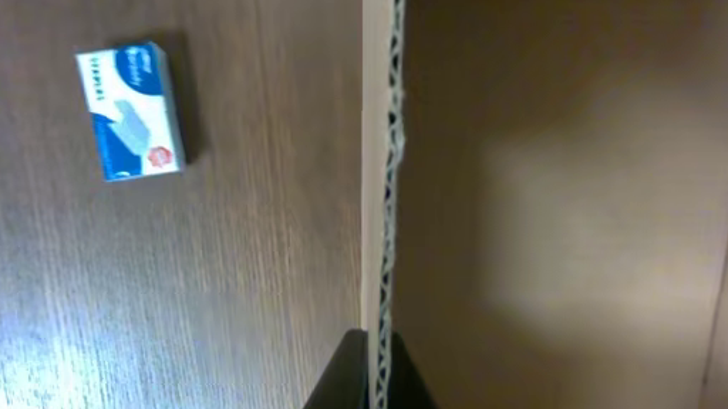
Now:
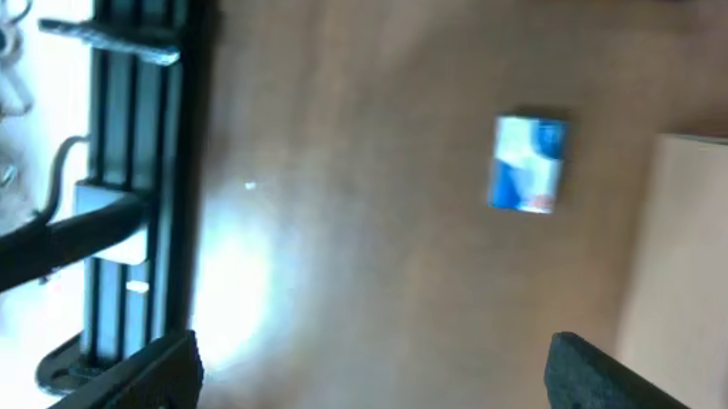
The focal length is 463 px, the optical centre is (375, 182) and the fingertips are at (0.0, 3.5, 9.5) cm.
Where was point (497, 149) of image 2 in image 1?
[88, 99]
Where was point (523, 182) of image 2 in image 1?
[134, 135]
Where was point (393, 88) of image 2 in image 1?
out of view
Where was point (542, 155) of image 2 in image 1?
[144, 92]
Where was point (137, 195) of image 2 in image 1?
out of view
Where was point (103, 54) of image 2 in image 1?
out of view
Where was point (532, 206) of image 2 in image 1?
[153, 166]
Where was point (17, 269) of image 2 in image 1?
out of view
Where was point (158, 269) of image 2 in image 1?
out of view
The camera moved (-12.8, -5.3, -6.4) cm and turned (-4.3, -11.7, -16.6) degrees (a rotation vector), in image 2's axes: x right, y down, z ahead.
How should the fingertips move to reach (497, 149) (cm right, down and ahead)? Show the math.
Match in image 1: (88, 99)
Lens distortion: small
With the camera's turn undone = (88, 99) rotated by (4.3, 11.7, 16.6) degrees = (237, 12)
Shift in x = 237 - 497 = -260 px
Pixels from centre = 237 - 375 = -138 px
Depth = (focal length × move right - pixels from centre × move ahead) / shift = (463 × (-12.8) - (-138) × (-6.4)) / (-260) = (-5926.4 - 883.2) / (-260) = -6809.6 / (-260) = 26.2 cm
Right of the camera = (x - centre x) × depth / focal length = (497 - 375) × 26.2 / 463 = 6.9 cm
Down from the camera = (y - centre y) × depth / focal length = (149 - 182) × 26.2 / 463 = -1.9 cm
From the fingertips = (right, down, depth) - fingertips = (6.9, -1.9, 26.2) - (0.0, 3.5, 9.5) = (6.9, -5.4, 16.7) cm
If I closed now, would that point be between the fingertips? no
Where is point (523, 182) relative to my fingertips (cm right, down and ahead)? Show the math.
Match in image 1: (134, 135)
Lens distortion: small
With the camera's turn undone = (134, 135) rotated by (4.3, 11.7, 16.6) degrees = (266, 55)
Shift in x = 266 - 523 = -257 px
Pixels from centre = 266 - 375 = -109 px
Depth = (focal length × move right - pixels from centre × move ahead) / shift = (463 × (-12.8) - (-109) × (-6.4)) / (-257) = (-5926.4 - 697.6) / (-257) = -6624 / (-257) = 25.8 cm
Right of the camera = (x - centre x) × depth / focal length = (523 - 375) × 25.8 / 463 = 8.2 cm
Down from the camera = (y - centre y) × depth / focal length = (182 - 182) × 25.8 / 463 = 0.0 cm
From the fingertips = (right, down, depth) - fingertips = (8.2, 0.0, 25.8) - (0.0, 3.5, 9.5) = (8.2, -3.5, 16.3) cm
If I closed now, would that point be between the fingertips? no
